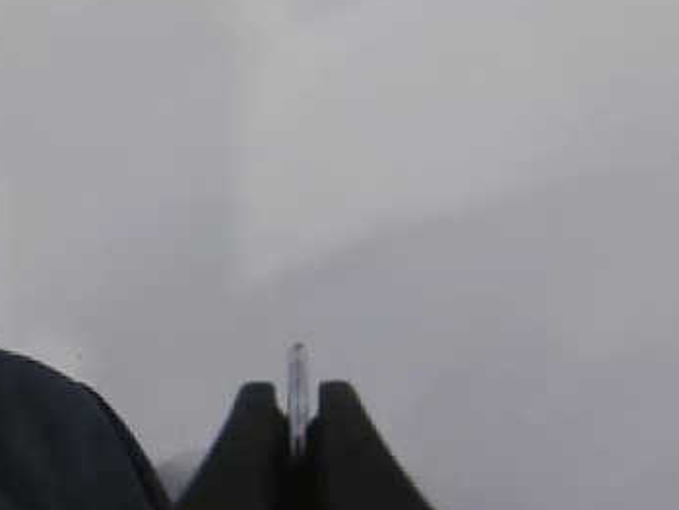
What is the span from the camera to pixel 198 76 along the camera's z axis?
0.336m

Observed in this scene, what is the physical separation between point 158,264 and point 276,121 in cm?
6.2

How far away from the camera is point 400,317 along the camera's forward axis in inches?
10.67

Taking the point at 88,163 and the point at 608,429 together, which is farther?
the point at 88,163

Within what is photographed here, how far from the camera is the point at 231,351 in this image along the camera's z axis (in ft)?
0.921

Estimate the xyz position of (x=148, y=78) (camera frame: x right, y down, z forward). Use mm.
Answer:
(-69, -64, 342)

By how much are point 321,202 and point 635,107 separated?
9.7 centimetres

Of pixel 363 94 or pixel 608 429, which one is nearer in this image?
pixel 608 429

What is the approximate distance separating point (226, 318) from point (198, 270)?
0.068 ft

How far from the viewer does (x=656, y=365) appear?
0.246m

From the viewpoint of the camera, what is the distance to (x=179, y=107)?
13.04 inches

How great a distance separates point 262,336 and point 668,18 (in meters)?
0.155

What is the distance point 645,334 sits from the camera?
0.820 ft

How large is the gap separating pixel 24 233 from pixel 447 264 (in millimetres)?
146

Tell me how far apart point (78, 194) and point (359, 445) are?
245 millimetres

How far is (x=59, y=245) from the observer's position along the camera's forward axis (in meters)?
0.315

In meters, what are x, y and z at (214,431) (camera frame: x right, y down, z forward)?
(-0.036, 0.050, 0.270)

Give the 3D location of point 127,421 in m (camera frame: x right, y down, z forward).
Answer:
(-0.063, 0.049, 0.279)

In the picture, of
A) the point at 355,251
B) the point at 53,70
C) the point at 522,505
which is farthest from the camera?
the point at 53,70

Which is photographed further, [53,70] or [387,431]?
[53,70]

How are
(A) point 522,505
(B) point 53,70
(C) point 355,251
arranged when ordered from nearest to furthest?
(A) point 522,505
(C) point 355,251
(B) point 53,70

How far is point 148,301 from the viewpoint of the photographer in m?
0.297

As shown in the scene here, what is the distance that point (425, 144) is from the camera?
0.970 ft
